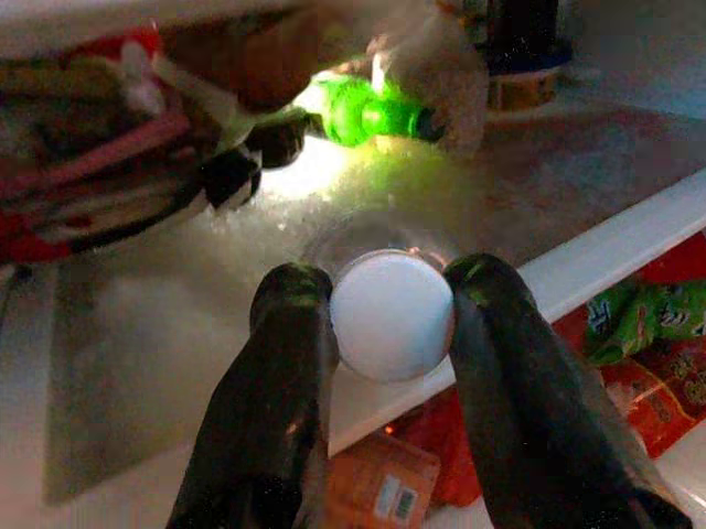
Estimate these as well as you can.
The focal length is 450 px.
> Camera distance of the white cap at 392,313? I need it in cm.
9.2 cm
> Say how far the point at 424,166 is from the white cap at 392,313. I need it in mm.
304 mm
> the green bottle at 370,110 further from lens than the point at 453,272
yep
